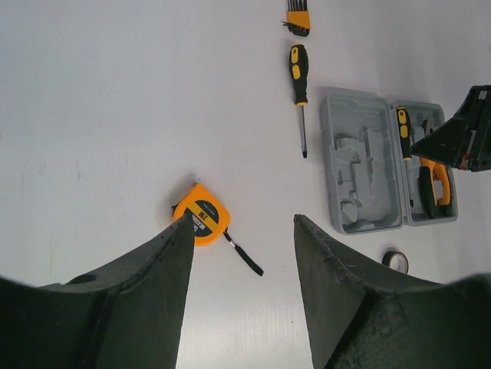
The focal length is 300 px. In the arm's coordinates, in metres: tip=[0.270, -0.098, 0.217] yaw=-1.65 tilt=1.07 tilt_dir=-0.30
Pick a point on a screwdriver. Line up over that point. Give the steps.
Screwdriver: at (299, 59)
Spot straight below the gripper: (176, 227)
Offset right in the picture ≈ 0.155 m
Offset up in the picture ≈ 0.228 m
Picture right, in the arm's axes = (cos(yaw), sin(yaw)) = (cos(-1.65), sin(-1.65)) = (-0.079, -0.997)
Picture up, in the arm's axes = (-sin(yaw), cos(yaw)) = (0.997, -0.079)
Move = offset right × picture right + offset up × picture up = 0.155 × (-0.079, -0.997) + 0.228 × (0.997, -0.079) = (0.215, -0.173) m
Goal = tip + move = (0.270, -0.098) + (0.215, -0.173) = (0.485, -0.271) m
Length of the move = √(0.215² + (-0.173)²) = 0.276 m
Lined up before the move (within 0.02 m)? 0.276 ≥ 0.02, so no
